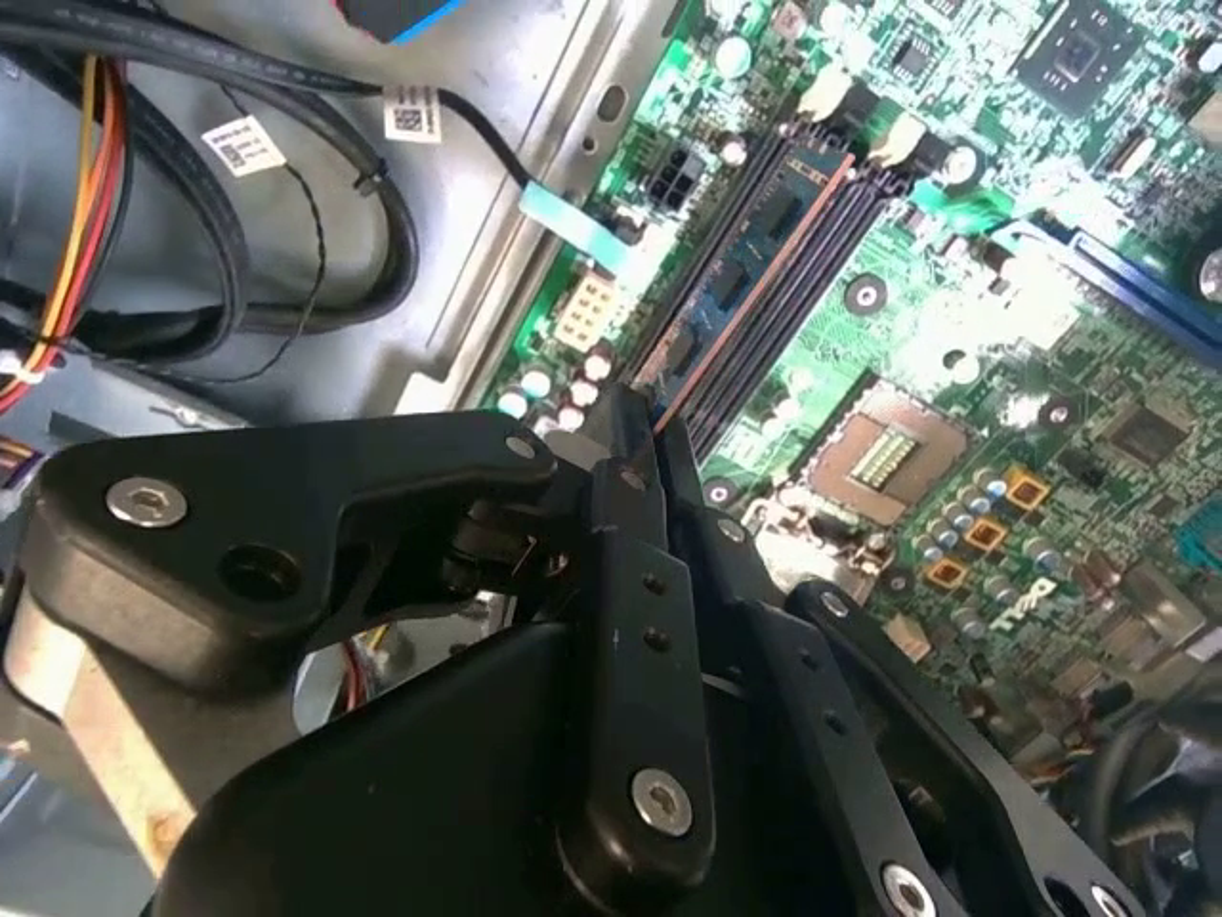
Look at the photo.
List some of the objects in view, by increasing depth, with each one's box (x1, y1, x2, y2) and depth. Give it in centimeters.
- red and yellow wire: [0, 55, 126, 413]; 15.6 cm
- black cable: [73, 124, 136, 329]; 15.9 cm
- black cable: [0, 46, 248, 361]; 17.0 cm
- black cable: [0, 0, 531, 359]; 19.9 cm
- green motherboard: [485, 0, 1222, 755]; 21.0 cm
- black cable: [1079, 713, 1157, 862]; 22.7 cm

